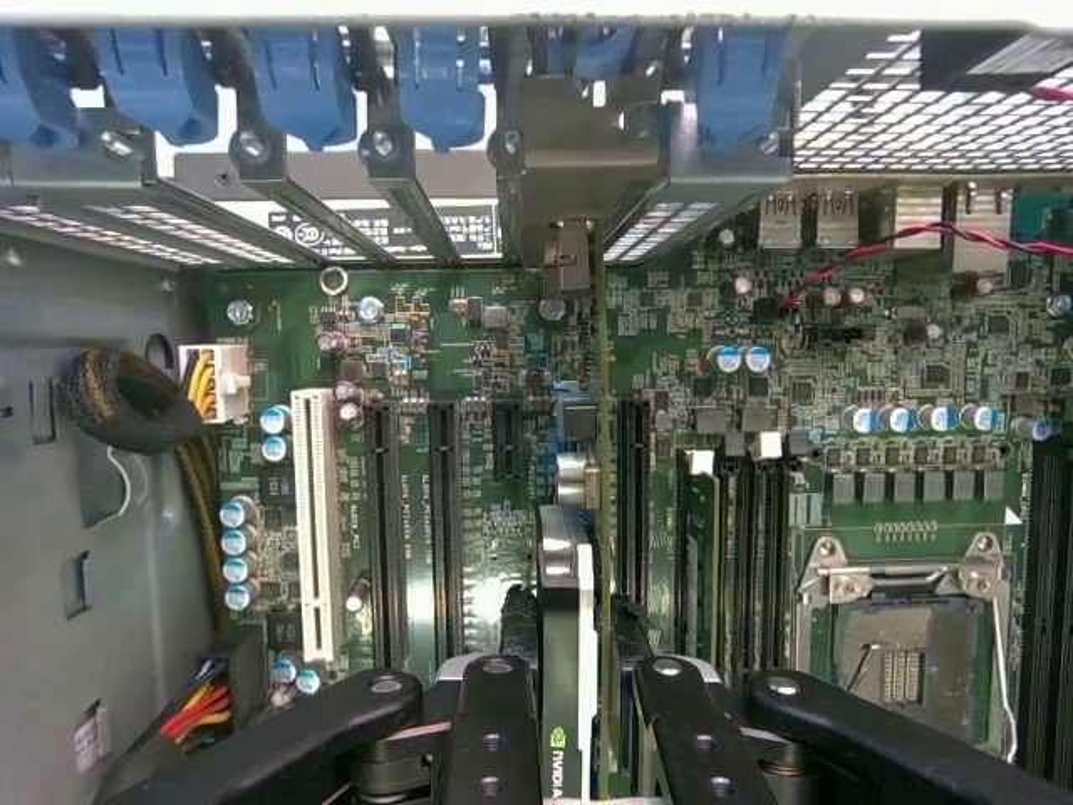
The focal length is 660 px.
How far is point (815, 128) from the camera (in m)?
0.143
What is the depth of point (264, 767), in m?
0.080
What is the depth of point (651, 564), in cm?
22.2
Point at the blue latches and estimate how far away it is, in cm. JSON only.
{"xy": [300, 77], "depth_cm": 8.8}
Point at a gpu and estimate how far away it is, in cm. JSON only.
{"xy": [567, 587], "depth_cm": 13.5}
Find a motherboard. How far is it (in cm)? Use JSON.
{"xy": [428, 344], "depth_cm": 21.4}
